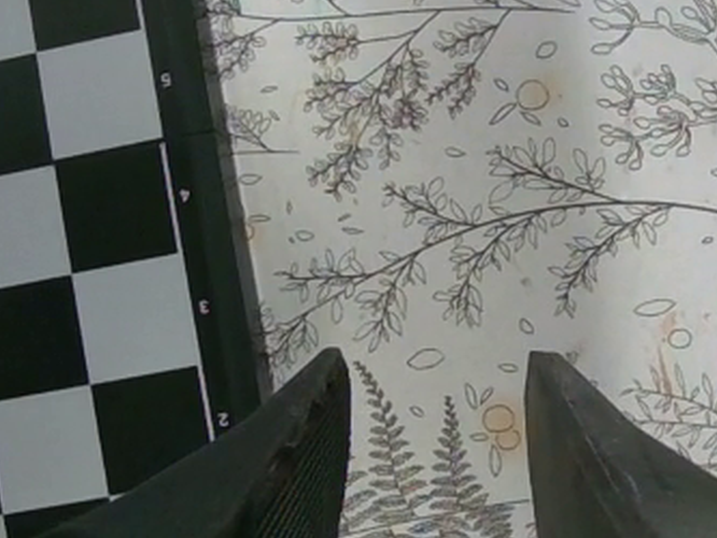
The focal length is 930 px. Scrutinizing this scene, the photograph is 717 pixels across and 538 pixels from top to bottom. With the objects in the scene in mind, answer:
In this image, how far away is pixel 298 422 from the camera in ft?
0.359

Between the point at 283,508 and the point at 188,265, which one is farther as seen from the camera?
the point at 188,265

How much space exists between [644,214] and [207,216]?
0.406 ft

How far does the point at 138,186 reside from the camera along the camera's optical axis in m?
0.269

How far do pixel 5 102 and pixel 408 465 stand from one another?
0.156 m

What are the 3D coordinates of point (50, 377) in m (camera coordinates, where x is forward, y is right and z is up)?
(0.272, -0.086, -0.031)

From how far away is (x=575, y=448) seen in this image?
0.325 feet

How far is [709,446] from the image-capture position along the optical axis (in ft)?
0.837

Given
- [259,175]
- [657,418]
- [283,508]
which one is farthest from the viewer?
[259,175]

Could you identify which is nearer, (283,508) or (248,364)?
(283,508)

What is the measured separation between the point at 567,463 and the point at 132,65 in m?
0.208

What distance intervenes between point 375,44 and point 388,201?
47 millimetres

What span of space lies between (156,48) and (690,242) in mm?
161

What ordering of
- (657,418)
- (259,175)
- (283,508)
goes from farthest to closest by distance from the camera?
(259,175)
(657,418)
(283,508)

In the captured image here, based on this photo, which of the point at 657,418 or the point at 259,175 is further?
the point at 259,175

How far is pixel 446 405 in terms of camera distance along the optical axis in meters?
0.269

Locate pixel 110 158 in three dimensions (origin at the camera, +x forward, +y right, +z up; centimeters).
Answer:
(27.1, -6.9, 3.1)

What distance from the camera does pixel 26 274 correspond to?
0.898 ft

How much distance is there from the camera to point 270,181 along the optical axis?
11.01 inches

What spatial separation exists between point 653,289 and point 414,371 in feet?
0.238

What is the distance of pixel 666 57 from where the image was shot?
26.0cm

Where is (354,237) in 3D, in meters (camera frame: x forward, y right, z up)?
(0.275, -0.001, 0.009)

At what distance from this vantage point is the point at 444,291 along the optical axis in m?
0.270
